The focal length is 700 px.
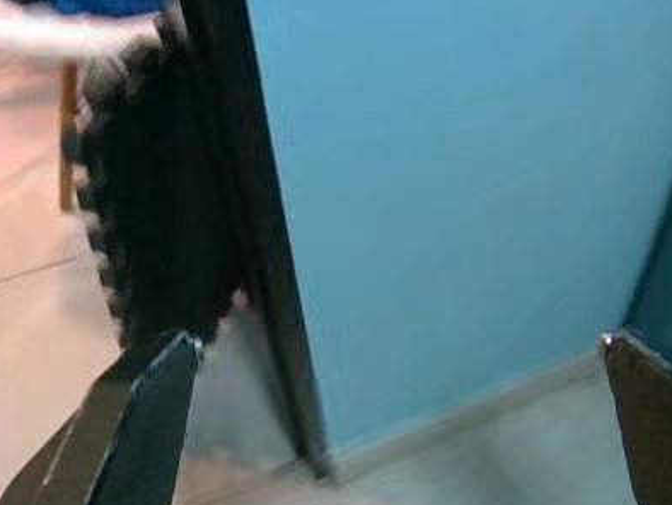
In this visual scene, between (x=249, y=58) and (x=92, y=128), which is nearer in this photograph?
(x=249, y=58)

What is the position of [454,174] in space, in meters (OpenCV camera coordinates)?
(0.099, -0.064, 0.575)

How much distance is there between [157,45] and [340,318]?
0.946ft

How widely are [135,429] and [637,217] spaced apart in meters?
0.742

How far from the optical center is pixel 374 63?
467 mm

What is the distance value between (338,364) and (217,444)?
29.6cm

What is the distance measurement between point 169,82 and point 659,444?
1.810ft

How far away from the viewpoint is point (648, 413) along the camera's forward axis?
0.305 feet

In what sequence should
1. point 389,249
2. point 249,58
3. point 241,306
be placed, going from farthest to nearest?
point 241,306 → point 389,249 → point 249,58

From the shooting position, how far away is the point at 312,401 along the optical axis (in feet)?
2.418

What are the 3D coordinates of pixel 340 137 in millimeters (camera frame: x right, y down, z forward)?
(3, -83, 502)

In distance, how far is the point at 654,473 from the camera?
0.092m

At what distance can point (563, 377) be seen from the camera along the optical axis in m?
0.919

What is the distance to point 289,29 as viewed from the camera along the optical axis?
0.426 m

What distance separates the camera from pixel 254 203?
52.8 centimetres

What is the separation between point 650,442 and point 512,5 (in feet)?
1.435

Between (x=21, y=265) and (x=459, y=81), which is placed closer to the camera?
(x=459, y=81)

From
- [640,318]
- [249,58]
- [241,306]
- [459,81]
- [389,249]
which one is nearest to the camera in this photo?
[249,58]

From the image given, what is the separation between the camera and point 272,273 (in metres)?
0.584

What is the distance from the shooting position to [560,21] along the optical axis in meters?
0.501

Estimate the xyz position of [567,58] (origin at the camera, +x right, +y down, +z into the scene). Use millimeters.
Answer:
(179, -150, 531)

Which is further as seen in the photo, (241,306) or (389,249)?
(241,306)

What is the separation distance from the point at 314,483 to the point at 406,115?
0.540 metres
